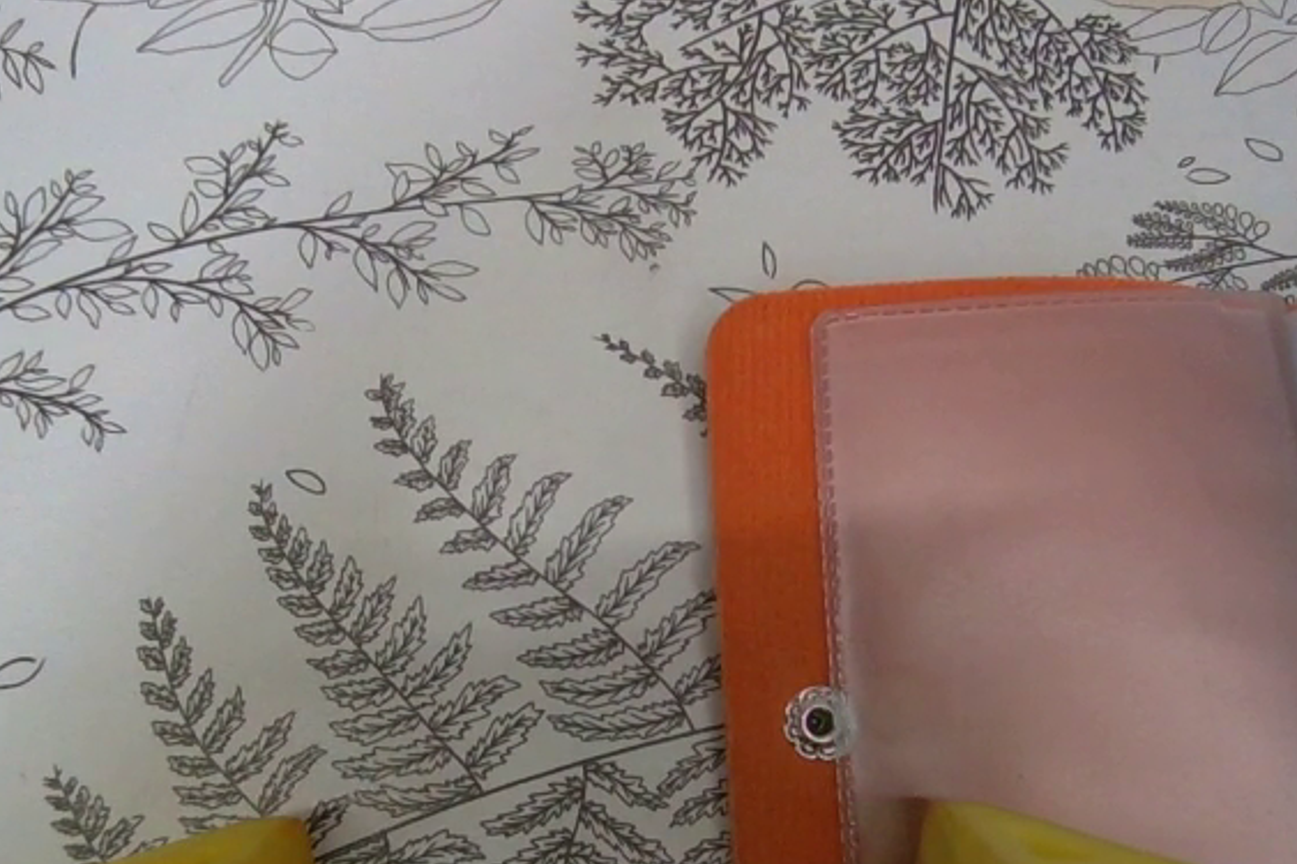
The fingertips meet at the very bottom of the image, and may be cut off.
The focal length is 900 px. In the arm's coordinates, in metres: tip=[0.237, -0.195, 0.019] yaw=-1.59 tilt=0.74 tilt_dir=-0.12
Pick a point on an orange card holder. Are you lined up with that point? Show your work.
Orange card holder: at (768, 503)
Spot straight below the gripper: (611, 851)
Offset right in the image ≈ 0.018 m
Offset up in the image ≈ 0.038 m
Image right, in the arm's axes = (cos(yaw), sin(yaw)) = (cos(-1.59), sin(-1.59)) = (-0.019, -1.000)
Image up, in the arm's axes = (-sin(yaw), cos(yaw)) = (1.000, -0.019)
Move = offset right × image right + offset up × image up = 0.018 × (-0.019, -1.000) + 0.038 × (1.000, -0.019) = (0.038, -0.019) m
Goal = tip + move = (0.237, -0.195) + (0.038, -0.019) = (0.275, -0.214) m
Length of the move = √(0.038² + (-0.019)²) = 0.042 m
Lined up (within 0.02 m)? 0.042 ≥ 0.02, so no
